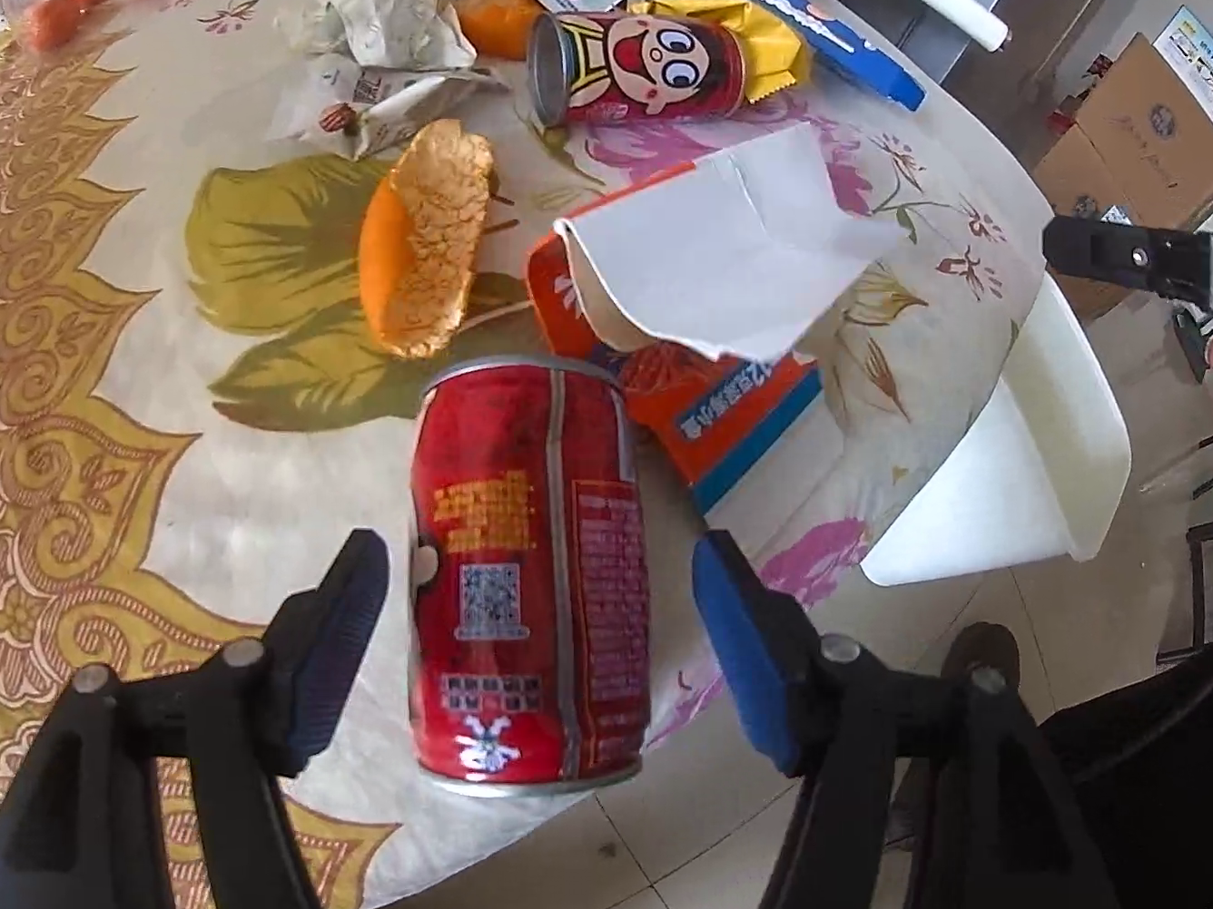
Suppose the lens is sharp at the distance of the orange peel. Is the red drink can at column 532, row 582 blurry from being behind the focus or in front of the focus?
in front of the focus
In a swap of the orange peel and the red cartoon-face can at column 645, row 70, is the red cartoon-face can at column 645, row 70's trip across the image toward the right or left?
left
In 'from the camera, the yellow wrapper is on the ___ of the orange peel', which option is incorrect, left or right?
left
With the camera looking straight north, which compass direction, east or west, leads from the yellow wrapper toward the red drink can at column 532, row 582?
west
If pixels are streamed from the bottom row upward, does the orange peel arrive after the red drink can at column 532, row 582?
yes
